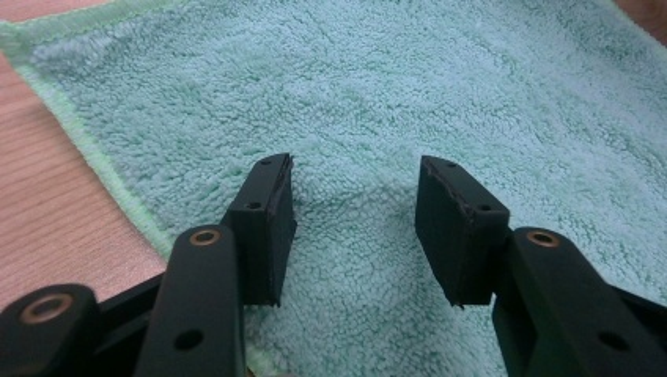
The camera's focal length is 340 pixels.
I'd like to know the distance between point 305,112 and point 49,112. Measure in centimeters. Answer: 7.6 cm
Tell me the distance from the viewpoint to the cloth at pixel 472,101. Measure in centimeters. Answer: 14.5 cm
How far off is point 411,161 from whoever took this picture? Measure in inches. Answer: 4.7 in
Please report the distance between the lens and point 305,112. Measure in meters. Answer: 0.115 m
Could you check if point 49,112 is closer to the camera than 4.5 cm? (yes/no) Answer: no
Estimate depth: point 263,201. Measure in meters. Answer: 0.075 m
